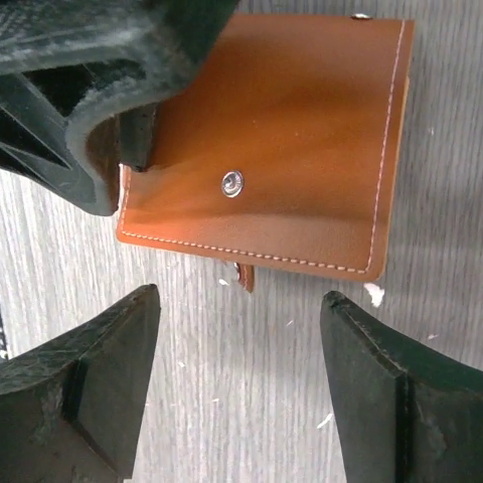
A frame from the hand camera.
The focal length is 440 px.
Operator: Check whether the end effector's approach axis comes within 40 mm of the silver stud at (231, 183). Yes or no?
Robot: yes
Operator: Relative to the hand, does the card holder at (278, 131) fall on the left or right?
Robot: right
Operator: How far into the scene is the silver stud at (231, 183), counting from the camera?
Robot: roughly 146 mm
